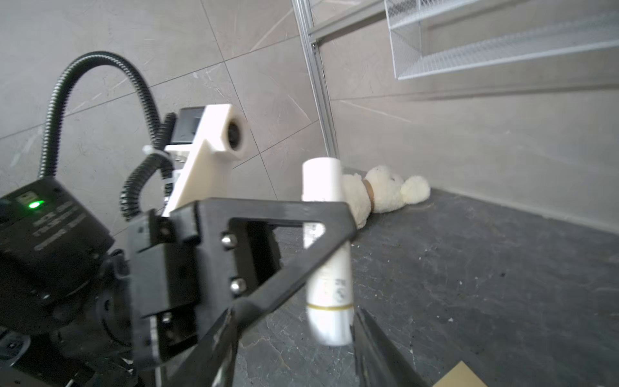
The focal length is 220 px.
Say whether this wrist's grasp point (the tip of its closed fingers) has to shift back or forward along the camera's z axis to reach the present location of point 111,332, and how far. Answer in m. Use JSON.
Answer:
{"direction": "forward", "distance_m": 0.034}

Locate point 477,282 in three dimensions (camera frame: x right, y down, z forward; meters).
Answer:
(0.303, 0.139, 0.361)

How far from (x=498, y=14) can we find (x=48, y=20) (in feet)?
2.626

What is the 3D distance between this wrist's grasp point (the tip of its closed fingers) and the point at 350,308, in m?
0.031

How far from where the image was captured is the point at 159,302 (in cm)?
9.2

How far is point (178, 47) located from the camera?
1.704 ft

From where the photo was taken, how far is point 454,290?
36.2 cm

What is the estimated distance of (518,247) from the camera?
0.386m

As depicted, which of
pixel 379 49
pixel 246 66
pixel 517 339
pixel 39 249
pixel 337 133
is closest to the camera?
pixel 39 249

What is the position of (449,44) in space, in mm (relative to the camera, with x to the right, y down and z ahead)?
(309, -279, 434)

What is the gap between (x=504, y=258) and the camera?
0.379 metres

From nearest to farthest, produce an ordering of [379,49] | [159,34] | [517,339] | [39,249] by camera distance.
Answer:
[39,249] → [517,339] → [159,34] → [379,49]

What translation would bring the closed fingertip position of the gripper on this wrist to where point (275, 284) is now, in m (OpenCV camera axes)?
(-0.009, -0.010, 0.008)

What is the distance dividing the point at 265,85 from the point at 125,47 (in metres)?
0.335

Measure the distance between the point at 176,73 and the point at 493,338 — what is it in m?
0.764

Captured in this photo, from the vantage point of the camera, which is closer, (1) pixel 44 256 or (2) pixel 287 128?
(1) pixel 44 256

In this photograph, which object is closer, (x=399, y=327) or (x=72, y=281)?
(x=72, y=281)

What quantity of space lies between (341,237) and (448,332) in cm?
34.2

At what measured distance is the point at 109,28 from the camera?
1.465 feet

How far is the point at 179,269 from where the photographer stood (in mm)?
101

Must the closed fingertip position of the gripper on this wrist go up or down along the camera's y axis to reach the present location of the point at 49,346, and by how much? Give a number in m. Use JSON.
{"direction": "down", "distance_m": 0.040}

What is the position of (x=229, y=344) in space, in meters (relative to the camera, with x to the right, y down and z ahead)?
(-0.022, 0.047, 0.072)

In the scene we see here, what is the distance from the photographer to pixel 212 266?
0.104 m

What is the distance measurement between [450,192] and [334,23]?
1.701 ft

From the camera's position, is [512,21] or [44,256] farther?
[512,21]

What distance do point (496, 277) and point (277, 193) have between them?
0.594m

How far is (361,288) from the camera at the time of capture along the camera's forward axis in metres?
0.415
